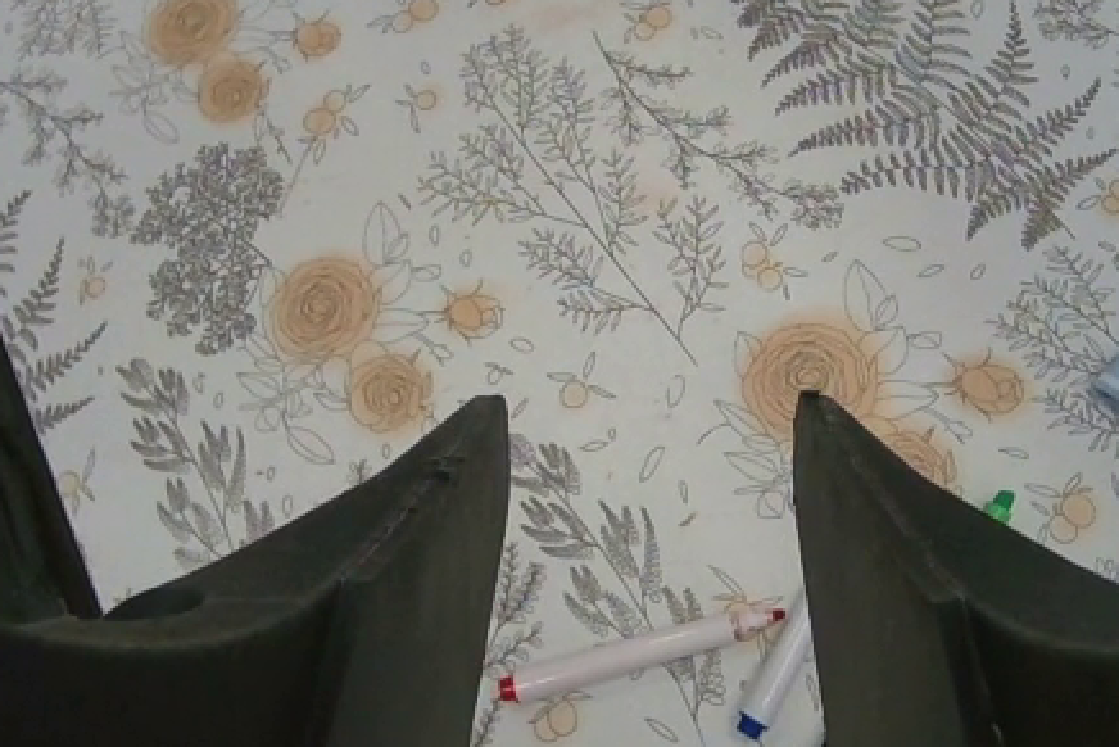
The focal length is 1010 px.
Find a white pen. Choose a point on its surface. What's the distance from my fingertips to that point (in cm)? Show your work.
Where the fingertips would meet: at (651, 421), depth: about 14.9 cm
White pen: at (542, 678), depth: about 29.5 cm
Ahead = object depth - fingertip depth = 29.5 - 14.9 = 14.6 cm
Right of the fingertips: about -3.3 cm
Down from the fingertips: about 9.5 cm
Total distance = sqrt(ahead^2 + right^2 + down^2) = sqrt(14.6^2 + (-3.3)^2 + 9.5^2) = 17.7 cm
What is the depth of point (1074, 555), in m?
0.30
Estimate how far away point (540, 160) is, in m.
0.37
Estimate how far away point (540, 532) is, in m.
0.32
